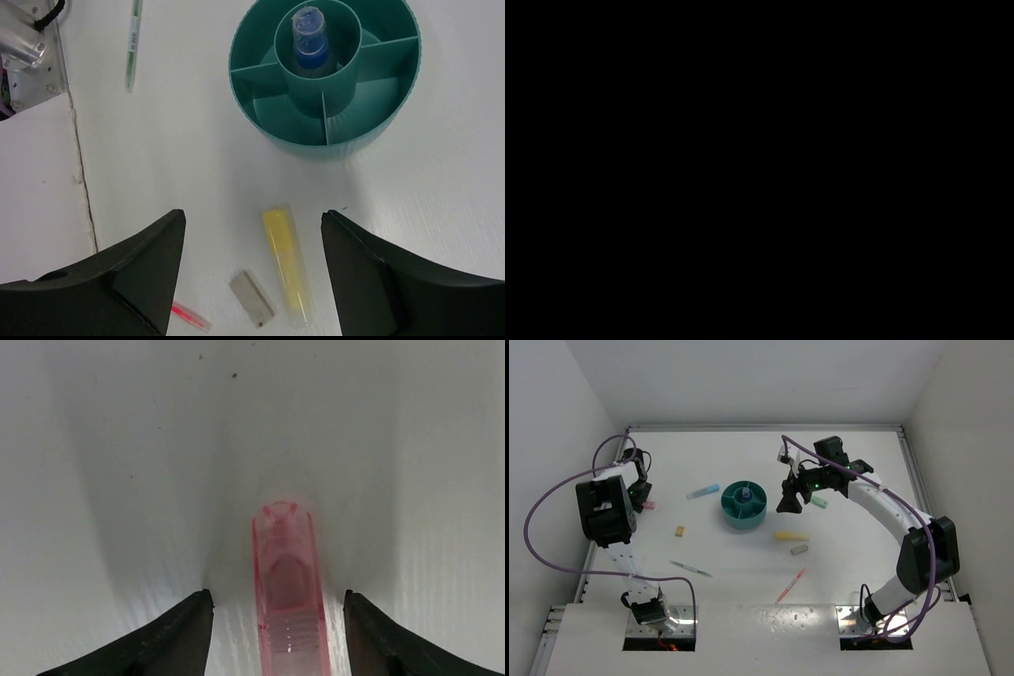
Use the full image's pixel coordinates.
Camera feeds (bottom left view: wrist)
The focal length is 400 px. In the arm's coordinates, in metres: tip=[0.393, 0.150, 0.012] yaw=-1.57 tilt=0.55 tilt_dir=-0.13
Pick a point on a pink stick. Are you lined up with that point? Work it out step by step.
Pink stick: at (289, 611)
Spot straight below the gripper: (276, 600)
Gap right in the image: about 0.004 m
Gap up in the image: about -0.001 m
Image right, in the arm's axes = (cos(yaw), sin(yaw)) = (cos(-1.57), sin(-1.57)) = (0.001, -1.000)
Image up, in the arm's axes = (-sin(yaw), cos(yaw)) = (1.000, 0.001)
Move = gap right * image right + gap up * image up = 0.004 * (0.001, -1.000) + (-0.001) * (1.000, 0.001) = (-0.001, -0.004) m
New position = tip + move = (0.393, 0.150) + (-0.001, -0.004) = (0.392, 0.146) m
Length of the move = sqrt((-0.001)^2 + (-0.004)^2) = 0.004 m
Lined up (within 0.02 m)? 0.004 < 0.02, so yes
